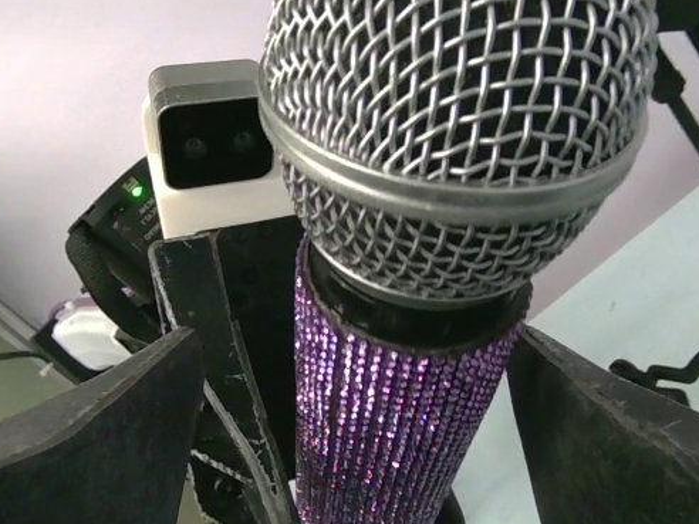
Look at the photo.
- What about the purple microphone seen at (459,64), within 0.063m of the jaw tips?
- No.
